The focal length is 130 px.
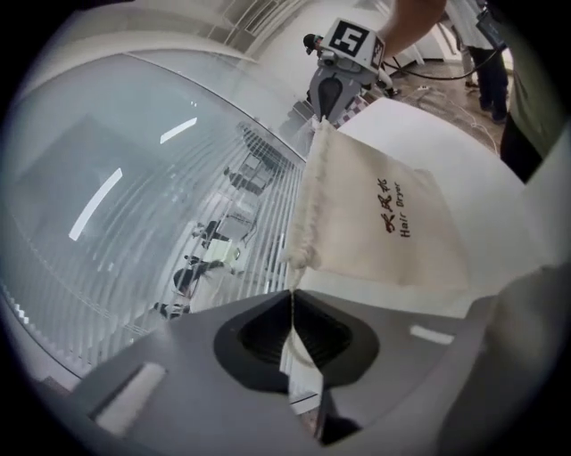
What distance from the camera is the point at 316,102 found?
209mm

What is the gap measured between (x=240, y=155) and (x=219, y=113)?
280 mm

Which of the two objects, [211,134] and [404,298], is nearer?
[404,298]

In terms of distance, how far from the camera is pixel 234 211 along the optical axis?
0.408m

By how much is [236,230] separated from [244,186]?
0.167m

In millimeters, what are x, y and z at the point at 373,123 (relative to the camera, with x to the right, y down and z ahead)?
(400, -478, 468)

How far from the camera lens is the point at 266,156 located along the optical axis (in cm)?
58.9

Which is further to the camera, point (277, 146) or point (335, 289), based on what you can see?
point (277, 146)

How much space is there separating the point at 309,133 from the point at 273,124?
55.1 centimetres

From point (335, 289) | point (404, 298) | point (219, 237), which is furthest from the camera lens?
point (219, 237)

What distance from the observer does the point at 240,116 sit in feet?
1.860

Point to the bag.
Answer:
[384,223]

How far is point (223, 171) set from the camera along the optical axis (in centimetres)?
43.0

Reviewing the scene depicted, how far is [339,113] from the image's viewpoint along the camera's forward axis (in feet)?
0.647

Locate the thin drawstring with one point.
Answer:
[293,308]

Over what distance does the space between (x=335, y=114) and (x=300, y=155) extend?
0.597 meters

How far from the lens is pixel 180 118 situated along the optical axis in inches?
15.21

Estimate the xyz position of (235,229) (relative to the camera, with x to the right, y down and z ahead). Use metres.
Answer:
(-0.154, 0.010, 0.394)

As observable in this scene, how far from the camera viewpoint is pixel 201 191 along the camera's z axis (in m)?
0.362
